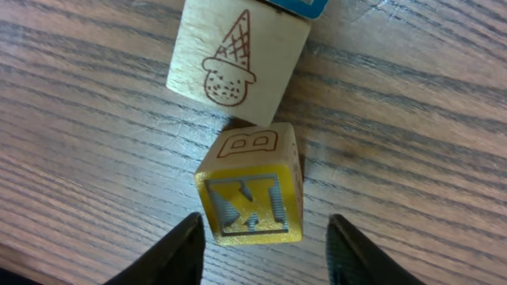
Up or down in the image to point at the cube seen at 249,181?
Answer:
up
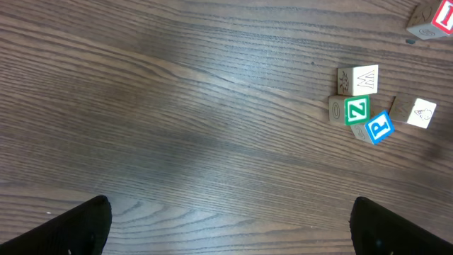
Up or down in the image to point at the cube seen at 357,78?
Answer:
up
